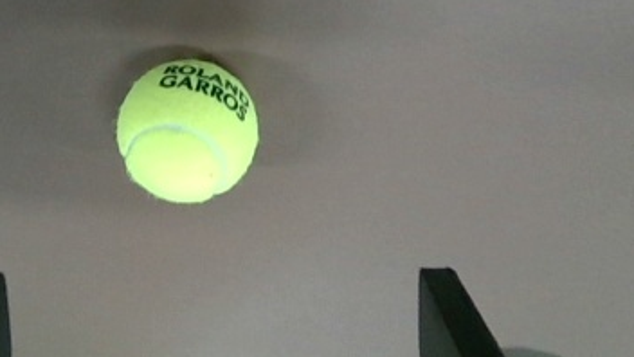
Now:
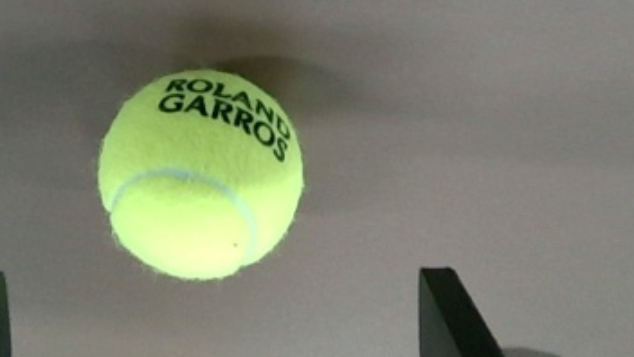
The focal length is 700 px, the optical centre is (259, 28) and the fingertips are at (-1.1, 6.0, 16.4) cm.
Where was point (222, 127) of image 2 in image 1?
[202, 97]
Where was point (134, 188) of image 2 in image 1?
[143, 138]
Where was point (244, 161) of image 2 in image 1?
[217, 120]
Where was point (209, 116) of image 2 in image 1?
[194, 90]
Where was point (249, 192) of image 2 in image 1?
[221, 141]
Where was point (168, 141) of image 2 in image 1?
[166, 106]
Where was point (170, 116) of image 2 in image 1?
[167, 90]
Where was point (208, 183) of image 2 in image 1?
[193, 134]
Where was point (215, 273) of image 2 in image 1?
[197, 198]
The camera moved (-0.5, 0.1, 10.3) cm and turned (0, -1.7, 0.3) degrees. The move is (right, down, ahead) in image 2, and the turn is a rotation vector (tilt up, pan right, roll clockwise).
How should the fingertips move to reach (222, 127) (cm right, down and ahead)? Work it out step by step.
Same point in image 1: (202, 97)
Lens distortion: small
Corrected for the turn = (202, 97) rotated by (0, 1.7, -0.3) degrees = (223, 97)
Parallax in y = 97 − 127 = -30 px
Pixels from centre = 97 − 28 = 69 px
Depth = (focal length × move down − pixels from centre × move ahead) ÷ parallax = (700 × 0.1 − 69 × 10.3) ÷ (-30) = (70 − 710.7) ÷ (-30) = -640.7 ÷ (-30) = 21.4 cm
Right of the camera = (x − centre x) × depth ÷ focal length = (222 − 259) × 21.4 ÷ 700 = -1.1 cm
Down from the camera = (y − centre y) × depth ÷ focal length = (127 − 28) × 21.4 ÷ 700 = 3.0 cm
Offset = (right, down, depth) − fingertips = (-1.1, 3.0, 21.4) − (-1.1, 6.0, 16.4) = (0.0, -3.0, 5.0) cm
Would closing now pinch that exact spot? no
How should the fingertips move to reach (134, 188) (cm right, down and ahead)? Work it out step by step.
Same point in image 1: (143, 138)
Lens distortion: small
Corrected for the turn = (143, 138) rotated by (0, 1.7, -0.3) degrees = (165, 138)
Parallax in y = 138 − 188 = -50 px
Pixels from centre = 138 − 28 = 110 px
Depth = (focal length × move down − pixels from centre × move ahead) ÷ parallax = (700 × 0.1 − 110 × 10.3) ÷ (-50) = (70 − 1133) ÷ (-50) = -1063 ÷ (-50) = 21.3 cm
Right of the camera = (x − centre x) × depth ÷ focal length = (134 − 259) × 21.3 ÷ 700 = -3.8 cm
Down from the camera = (y − centre y) × depth ÷ focal length = (188 − 28) × 21.3 ÷ 700 = 4.9 cm
Offset = (right, down, depth) − fingertips = (-3.8, 4.9, 21.3) − (-1.1, 6.0, 16.4) = (-2.7, -1.1, 4.9) cm
Would closing now pinch that exact spot? no
